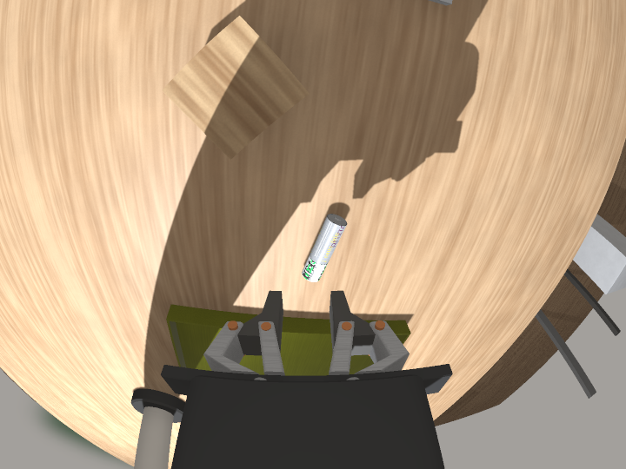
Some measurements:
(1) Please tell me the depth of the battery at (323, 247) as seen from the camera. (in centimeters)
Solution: roughly 18.4 centimetres
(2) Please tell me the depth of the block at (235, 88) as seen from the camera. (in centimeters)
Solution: roughly 9.9 centimetres
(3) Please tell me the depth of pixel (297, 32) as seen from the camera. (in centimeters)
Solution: roughly 12.2 centimetres
